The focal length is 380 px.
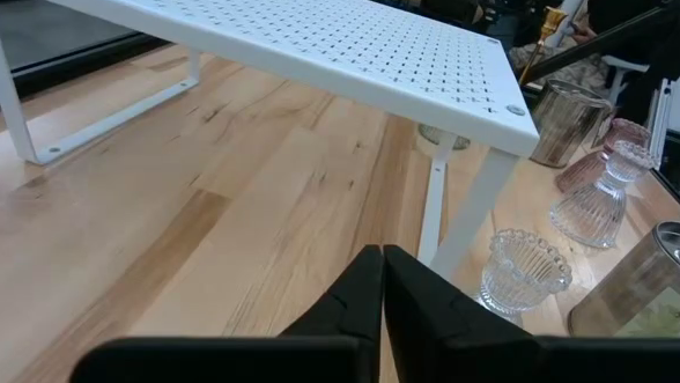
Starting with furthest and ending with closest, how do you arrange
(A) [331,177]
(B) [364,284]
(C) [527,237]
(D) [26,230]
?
(A) [331,177], (D) [26,230], (C) [527,237], (B) [364,284]

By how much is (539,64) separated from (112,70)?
62.0 cm

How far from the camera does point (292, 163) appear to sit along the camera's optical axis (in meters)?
0.360

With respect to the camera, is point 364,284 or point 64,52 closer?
point 364,284

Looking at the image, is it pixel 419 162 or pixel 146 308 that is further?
pixel 419 162

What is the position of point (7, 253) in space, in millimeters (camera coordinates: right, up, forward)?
(-189, -36, 215)

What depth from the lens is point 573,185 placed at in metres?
0.443

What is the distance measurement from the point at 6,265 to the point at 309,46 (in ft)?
0.673

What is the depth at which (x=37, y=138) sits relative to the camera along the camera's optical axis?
0.314m

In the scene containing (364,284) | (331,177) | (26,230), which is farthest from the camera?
(331,177)

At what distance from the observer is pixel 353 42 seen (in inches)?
8.72

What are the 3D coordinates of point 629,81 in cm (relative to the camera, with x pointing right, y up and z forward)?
(53.3, 20.2, 67.2)

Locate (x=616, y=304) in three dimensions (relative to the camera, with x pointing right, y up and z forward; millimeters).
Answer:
(173, -71, 226)

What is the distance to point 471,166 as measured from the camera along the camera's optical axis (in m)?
0.446

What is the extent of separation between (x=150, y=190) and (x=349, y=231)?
15.6cm

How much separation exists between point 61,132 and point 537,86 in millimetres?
680

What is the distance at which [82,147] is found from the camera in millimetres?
316

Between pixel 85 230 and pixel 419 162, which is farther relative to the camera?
pixel 419 162

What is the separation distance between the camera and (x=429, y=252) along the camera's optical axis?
0.962ft

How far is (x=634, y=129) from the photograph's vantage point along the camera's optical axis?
39.6 cm

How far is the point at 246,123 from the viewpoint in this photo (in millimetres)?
409

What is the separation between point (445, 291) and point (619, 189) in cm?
37.5

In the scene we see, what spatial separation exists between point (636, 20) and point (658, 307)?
58.4 cm
